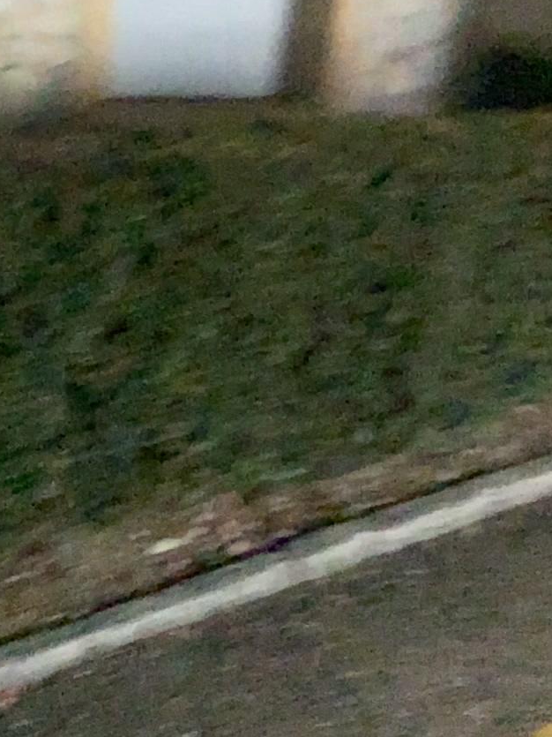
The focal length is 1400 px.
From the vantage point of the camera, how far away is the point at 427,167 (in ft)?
8.84

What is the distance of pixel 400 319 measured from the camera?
271cm

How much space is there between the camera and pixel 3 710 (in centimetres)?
224

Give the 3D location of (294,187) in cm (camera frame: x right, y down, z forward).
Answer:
(4, -33, 252)

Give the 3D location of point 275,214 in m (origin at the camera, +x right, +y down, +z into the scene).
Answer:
(0.00, -0.28, 2.49)

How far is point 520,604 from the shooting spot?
109 inches

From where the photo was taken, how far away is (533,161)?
114 inches

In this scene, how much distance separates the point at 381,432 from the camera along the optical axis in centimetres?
276

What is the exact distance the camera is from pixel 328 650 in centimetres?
253

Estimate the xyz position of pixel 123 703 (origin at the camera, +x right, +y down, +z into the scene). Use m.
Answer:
(-0.25, 0.54, 2.31)

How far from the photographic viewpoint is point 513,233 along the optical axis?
2.88 metres

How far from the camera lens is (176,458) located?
245cm
